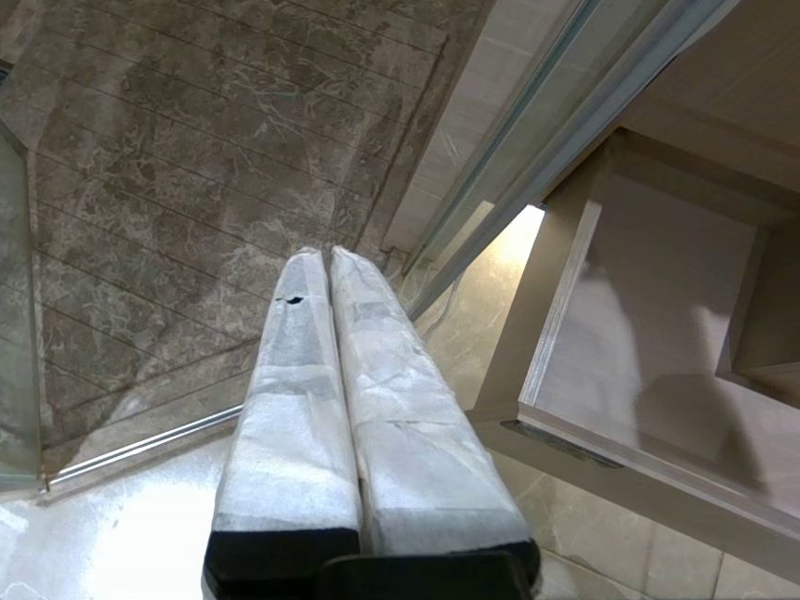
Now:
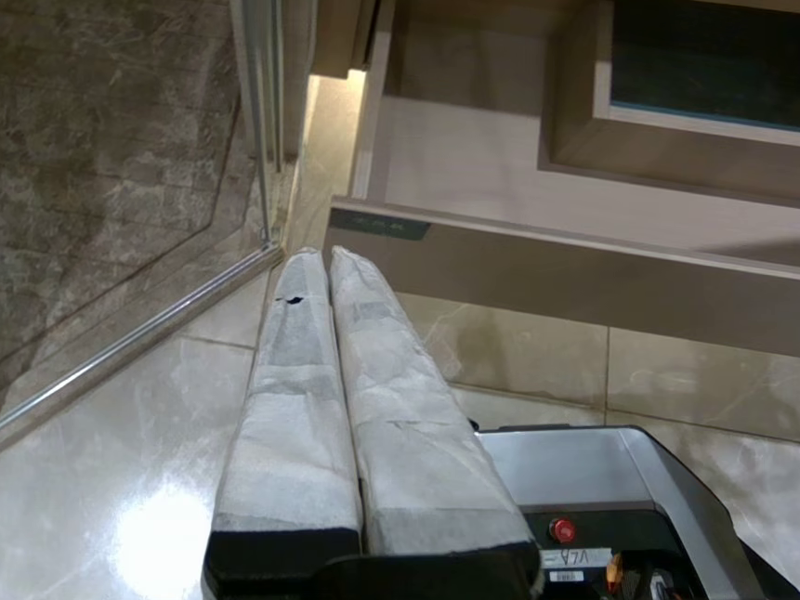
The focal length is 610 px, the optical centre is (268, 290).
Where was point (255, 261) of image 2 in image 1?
hidden
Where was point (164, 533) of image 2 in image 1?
out of view
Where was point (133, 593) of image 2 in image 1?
out of view
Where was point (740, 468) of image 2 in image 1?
out of view
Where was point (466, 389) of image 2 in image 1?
hidden
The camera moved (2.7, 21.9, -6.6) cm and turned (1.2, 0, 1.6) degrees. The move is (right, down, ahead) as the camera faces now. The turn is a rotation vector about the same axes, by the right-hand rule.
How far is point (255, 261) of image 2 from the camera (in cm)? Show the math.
Match in image 1: hidden, so can't triangulate
Depth ≈ 93.2 cm
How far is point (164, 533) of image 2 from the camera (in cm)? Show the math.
Match in image 1: out of view, so can't triangulate
Depth ≈ 80.1 cm
